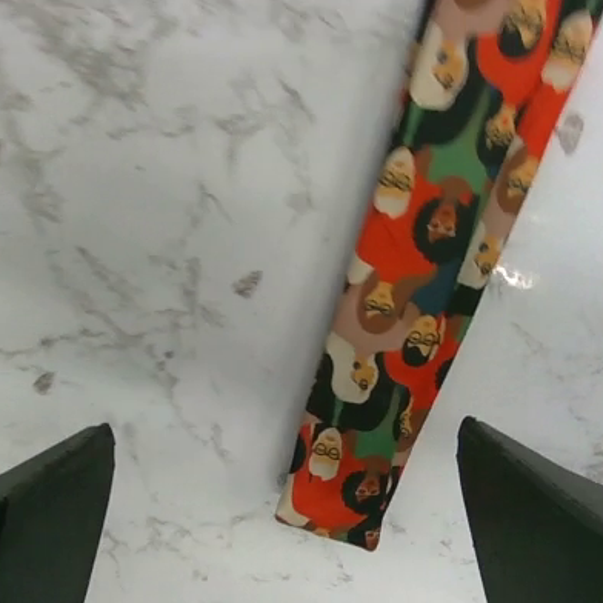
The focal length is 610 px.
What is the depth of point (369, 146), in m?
0.176
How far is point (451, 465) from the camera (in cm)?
21.5
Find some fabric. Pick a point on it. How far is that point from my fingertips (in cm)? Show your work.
Where the fingertips would meet: at (283, 437), depth ≈ 14.9 cm
Fabric: at (499, 56), depth ≈ 15.4 cm
Ahead = object depth - fingertip depth = 15.4 - 14.9 = 0.5 cm
Right of the fingertips ≈ 5.5 cm
Down from the fingertips ≈ -9.7 cm
Total distance = sqrt(ahead^2 + right^2 + down^2) = sqrt(0.5^2 + 5.5^2 + (-9.7)^2) = 11.2 cm
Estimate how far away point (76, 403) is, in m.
0.221
